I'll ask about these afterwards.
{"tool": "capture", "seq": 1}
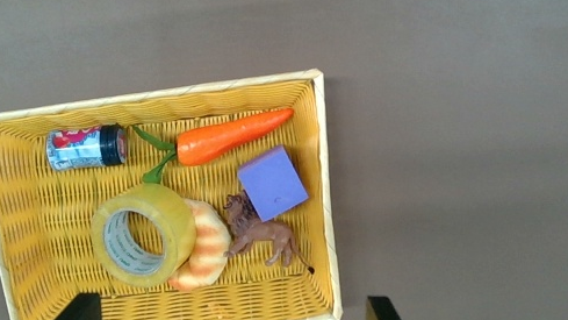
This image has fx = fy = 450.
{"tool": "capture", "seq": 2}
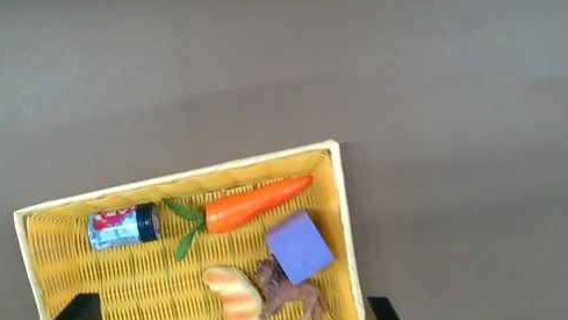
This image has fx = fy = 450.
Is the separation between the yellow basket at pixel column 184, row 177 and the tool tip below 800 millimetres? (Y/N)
Y.
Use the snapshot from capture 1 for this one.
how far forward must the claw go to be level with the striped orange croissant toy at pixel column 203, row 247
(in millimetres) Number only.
364
